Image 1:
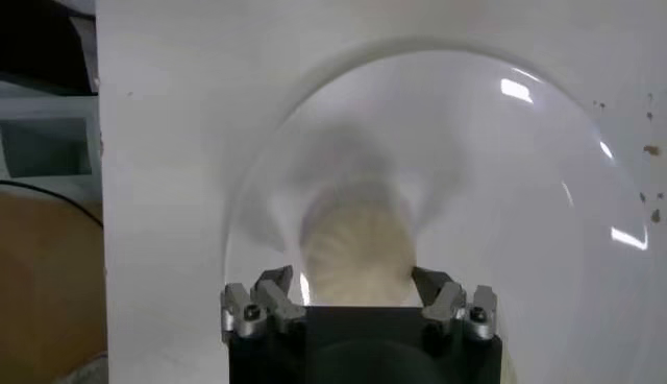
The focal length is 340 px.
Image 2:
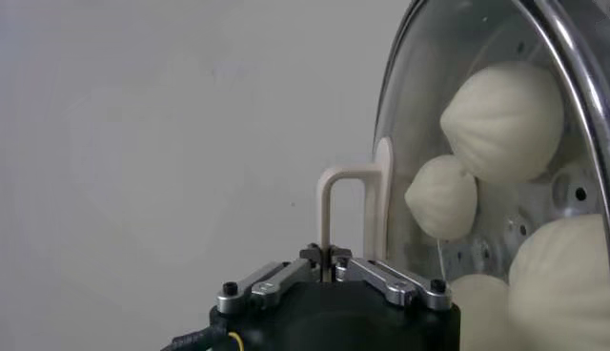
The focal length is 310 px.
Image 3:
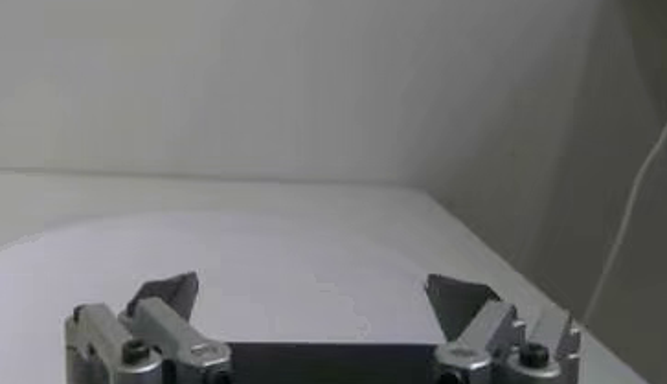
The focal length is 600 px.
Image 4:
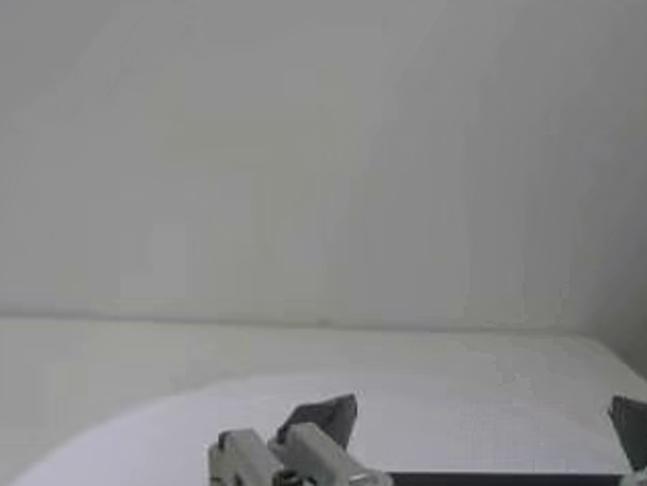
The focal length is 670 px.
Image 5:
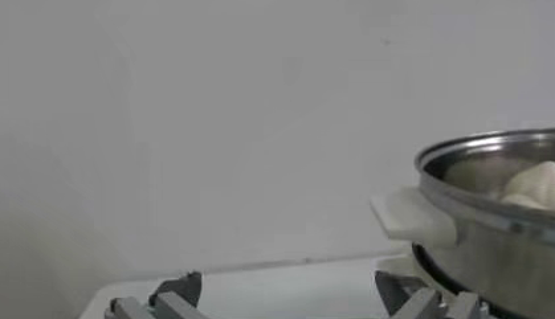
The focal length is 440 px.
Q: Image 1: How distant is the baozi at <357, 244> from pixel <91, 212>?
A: 85.4 centimeters
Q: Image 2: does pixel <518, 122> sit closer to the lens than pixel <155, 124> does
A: yes
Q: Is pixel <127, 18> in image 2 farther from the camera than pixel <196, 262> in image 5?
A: no
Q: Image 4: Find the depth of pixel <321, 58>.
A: 62.4 centimeters
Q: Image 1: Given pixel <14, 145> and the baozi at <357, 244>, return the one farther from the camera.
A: pixel <14, 145>
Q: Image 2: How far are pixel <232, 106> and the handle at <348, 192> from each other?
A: 25.1 centimeters
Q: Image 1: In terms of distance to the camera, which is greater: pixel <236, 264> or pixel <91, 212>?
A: pixel <91, 212>
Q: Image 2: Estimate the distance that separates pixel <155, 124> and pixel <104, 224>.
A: 20.9 centimeters
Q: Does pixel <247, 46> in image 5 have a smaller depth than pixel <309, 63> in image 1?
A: no
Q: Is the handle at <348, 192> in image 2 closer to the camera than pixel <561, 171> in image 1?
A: no
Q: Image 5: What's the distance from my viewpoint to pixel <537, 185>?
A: 39.2 centimeters
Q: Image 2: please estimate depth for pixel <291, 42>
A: 52.0 centimeters
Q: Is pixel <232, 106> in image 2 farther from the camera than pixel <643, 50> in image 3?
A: no
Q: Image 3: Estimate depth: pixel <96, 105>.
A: 61.9 centimeters
